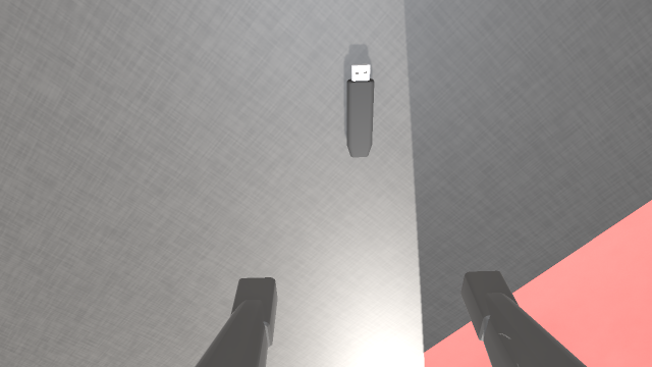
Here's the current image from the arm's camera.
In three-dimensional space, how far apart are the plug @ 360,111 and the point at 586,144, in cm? Looks like 11.7 cm.
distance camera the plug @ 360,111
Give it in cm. 18.6 cm.
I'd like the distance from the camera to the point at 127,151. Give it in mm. The depth is 200 mm.
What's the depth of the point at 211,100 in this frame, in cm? Approximately 18.7 cm.
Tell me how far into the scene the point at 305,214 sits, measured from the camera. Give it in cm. 22.1 cm, roughly.
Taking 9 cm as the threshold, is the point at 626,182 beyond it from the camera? Yep
